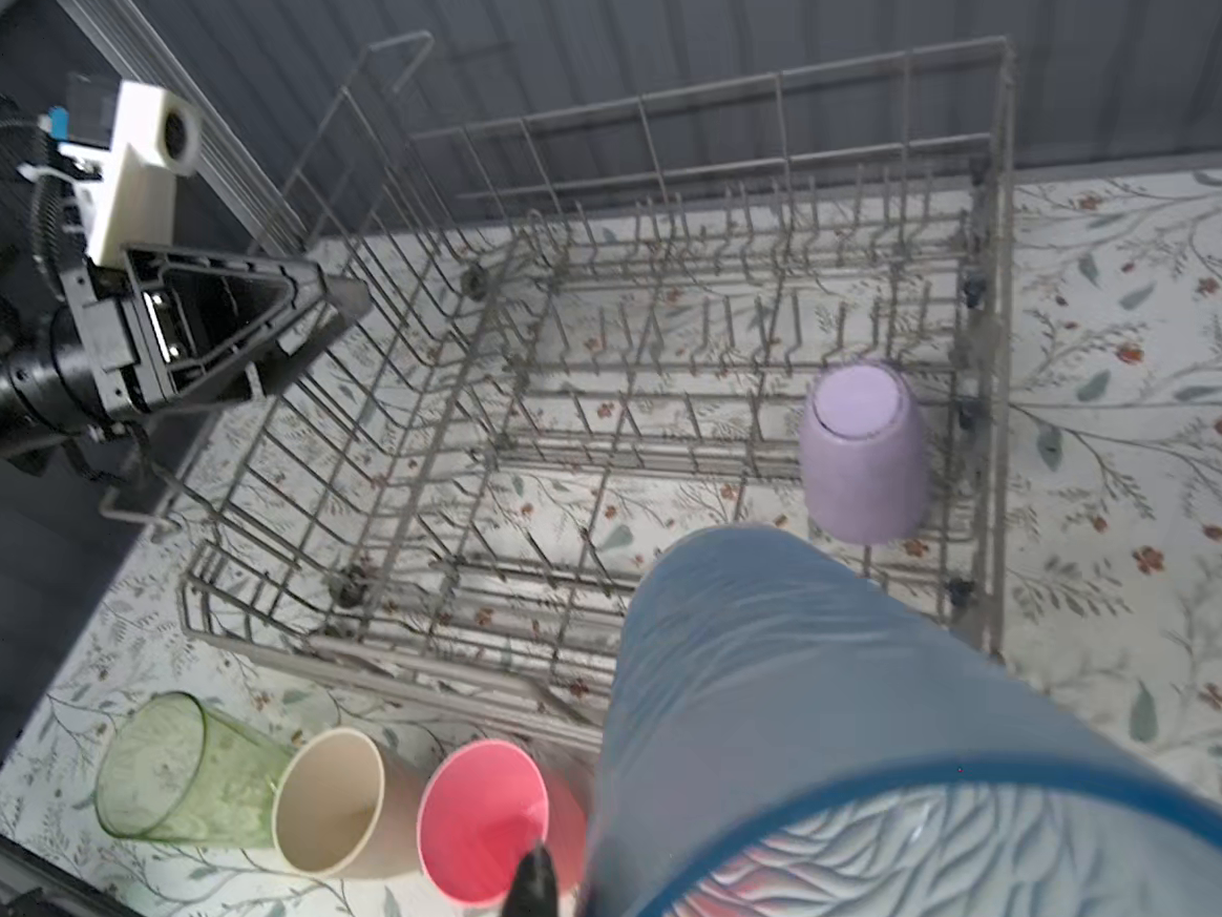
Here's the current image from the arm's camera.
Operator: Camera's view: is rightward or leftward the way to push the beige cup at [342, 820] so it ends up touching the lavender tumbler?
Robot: Rightward
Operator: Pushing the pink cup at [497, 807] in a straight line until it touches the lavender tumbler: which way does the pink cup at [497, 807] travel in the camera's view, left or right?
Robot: Right
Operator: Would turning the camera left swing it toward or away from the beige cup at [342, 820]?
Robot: Toward
